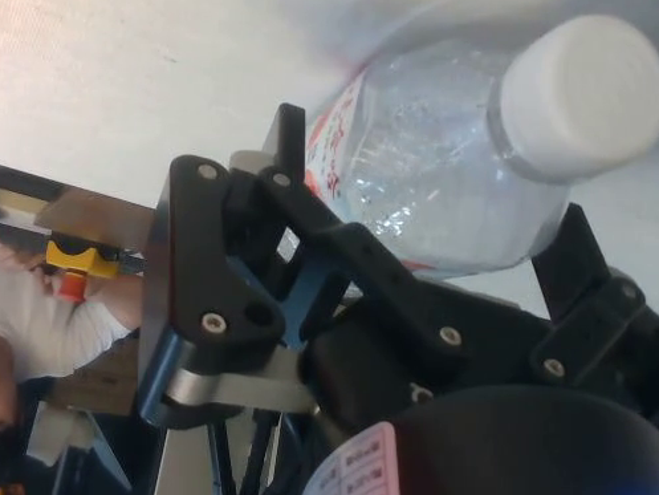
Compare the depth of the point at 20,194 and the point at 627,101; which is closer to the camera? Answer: The closer one is the point at 627,101.
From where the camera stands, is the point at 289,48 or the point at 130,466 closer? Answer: Looks like the point at 289,48.
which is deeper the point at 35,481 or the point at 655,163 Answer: The point at 35,481 is the farther one.
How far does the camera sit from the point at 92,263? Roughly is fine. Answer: The point at 92,263 sits about 120 cm away.
